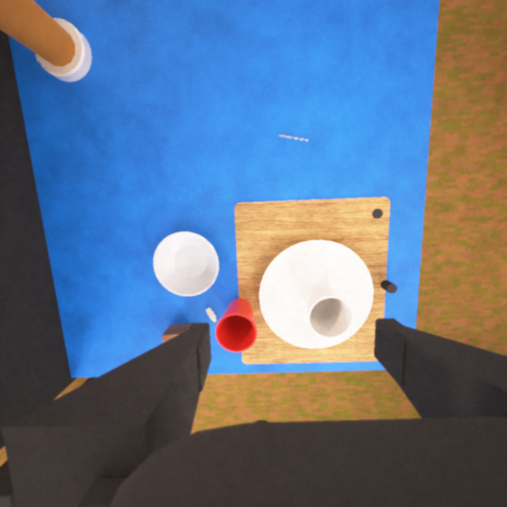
(1) Relative to where the hand is now, is the cup at x=237, y=327 left or right? Reply in plain English.
Solution: Left, no doubt.
(2) Relative to where the hand is now, is the plug left or right? Reply in plain English.
Solution: Left, no doubt.
(3) Relative to where the hand is now, is the plate at x=310, y=274 left or right? Reply in plain English.
Solution: Right, no doubt.
